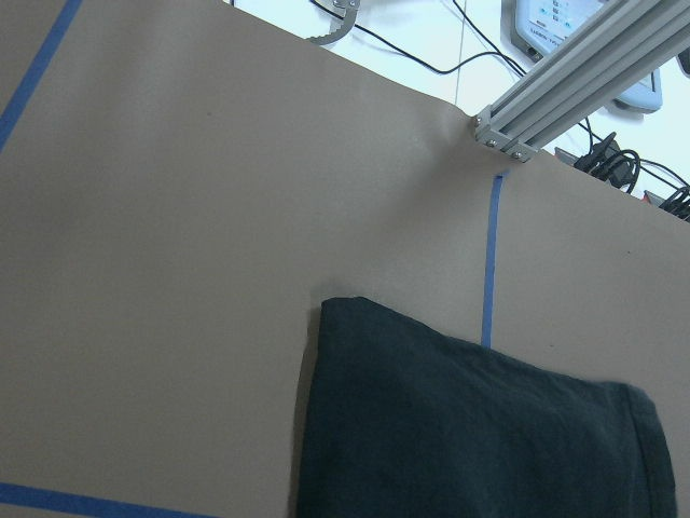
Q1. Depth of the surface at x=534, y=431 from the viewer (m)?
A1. I'd say 0.419 m.

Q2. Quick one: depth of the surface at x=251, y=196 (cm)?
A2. 39.2 cm from the camera.

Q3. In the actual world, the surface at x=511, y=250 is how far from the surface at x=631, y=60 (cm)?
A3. Looks like 18.5 cm.

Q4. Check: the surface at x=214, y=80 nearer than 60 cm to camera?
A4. yes

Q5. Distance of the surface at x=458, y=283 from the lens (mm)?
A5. 446 mm, roughly.

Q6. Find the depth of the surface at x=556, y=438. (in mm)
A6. About 425 mm.

